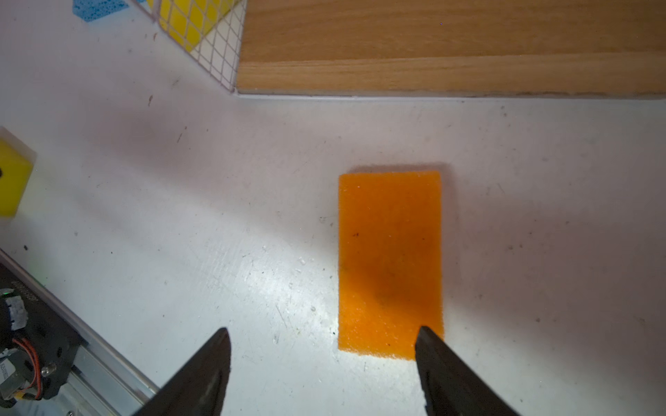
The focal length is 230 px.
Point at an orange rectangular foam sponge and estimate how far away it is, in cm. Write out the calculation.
Pixel: (390, 262)
Edge pixels: (338, 265), (441, 265)
Size in pixels = 441 - 338 = 103 px
Actual size ~ 6.7 cm
Depth = focal length * actual size / size in pixels = 230 * 6.7 / 103 = 15.0 cm
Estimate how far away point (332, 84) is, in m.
0.18
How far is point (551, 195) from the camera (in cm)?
15.1
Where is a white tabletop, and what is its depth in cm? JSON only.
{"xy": [180, 216], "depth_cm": 22.5}
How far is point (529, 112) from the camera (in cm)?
15.6
